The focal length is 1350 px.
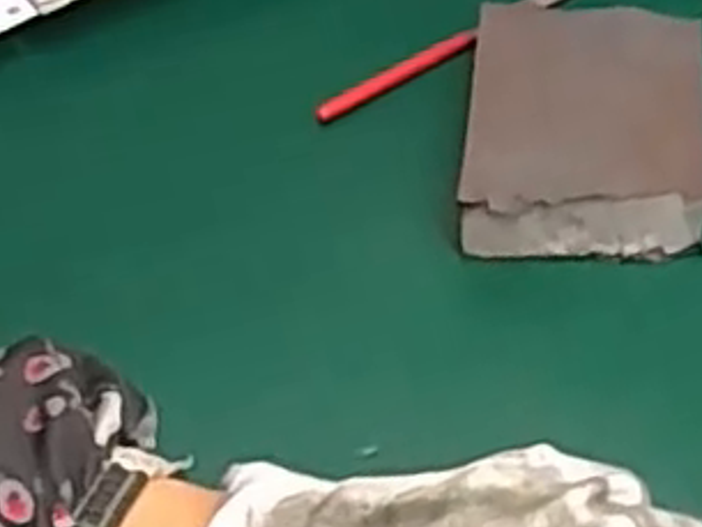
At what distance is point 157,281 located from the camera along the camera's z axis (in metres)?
0.505

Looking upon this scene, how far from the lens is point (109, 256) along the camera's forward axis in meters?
0.498

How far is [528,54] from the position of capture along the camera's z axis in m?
0.394

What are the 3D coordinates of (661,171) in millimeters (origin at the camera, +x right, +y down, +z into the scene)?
(85, -25, 362)

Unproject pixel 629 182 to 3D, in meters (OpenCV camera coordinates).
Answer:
(0.076, -0.022, 0.363)

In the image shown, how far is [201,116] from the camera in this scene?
1.572 feet

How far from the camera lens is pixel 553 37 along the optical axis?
398mm

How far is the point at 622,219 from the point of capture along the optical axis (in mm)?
370

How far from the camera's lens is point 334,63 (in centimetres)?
47.9

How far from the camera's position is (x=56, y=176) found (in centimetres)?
47.7

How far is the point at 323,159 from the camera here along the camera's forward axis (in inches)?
19.37
